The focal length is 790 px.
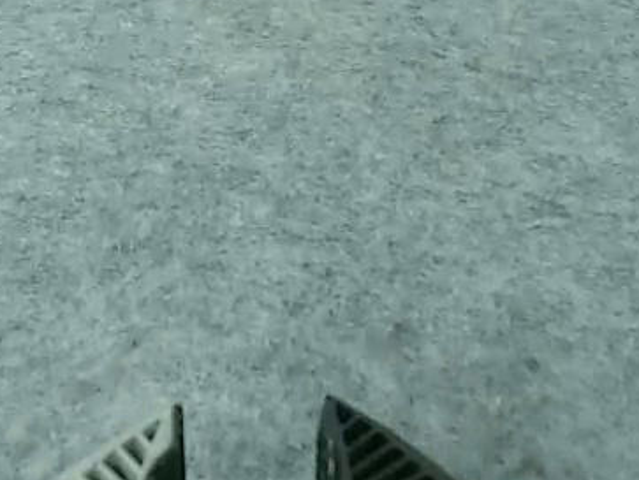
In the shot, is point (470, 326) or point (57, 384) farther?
point (470, 326)

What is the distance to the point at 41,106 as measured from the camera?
25.8 cm

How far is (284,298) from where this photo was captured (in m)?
0.218

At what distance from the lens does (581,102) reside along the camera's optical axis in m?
0.287

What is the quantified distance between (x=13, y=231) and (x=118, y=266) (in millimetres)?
33

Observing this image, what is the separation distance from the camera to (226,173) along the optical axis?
0.811 ft

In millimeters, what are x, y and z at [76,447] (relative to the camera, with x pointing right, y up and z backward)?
(-57, -49, -181)

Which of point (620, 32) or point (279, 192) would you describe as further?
point (620, 32)

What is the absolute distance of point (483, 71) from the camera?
294 mm

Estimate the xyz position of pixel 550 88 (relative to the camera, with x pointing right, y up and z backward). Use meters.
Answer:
(0.081, 0.053, -0.291)

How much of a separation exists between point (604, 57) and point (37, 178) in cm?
20.7

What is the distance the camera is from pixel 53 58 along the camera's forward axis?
27.5cm

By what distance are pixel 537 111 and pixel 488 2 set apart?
66mm

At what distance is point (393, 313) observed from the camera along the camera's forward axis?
218 millimetres

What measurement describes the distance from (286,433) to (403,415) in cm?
3.0

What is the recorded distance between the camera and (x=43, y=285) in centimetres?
21.1

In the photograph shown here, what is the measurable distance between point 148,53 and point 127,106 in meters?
0.029

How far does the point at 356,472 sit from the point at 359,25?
0.754 ft

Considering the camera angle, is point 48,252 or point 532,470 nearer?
point 532,470

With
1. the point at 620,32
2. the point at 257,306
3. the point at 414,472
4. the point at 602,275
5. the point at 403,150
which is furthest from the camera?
the point at 620,32

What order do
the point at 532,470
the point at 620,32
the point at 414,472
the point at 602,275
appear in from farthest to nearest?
1. the point at 620,32
2. the point at 602,275
3. the point at 532,470
4. the point at 414,472

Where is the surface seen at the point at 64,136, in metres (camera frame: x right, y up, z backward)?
(-0.081, 0.033, -0.250)

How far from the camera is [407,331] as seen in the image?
21.4cm
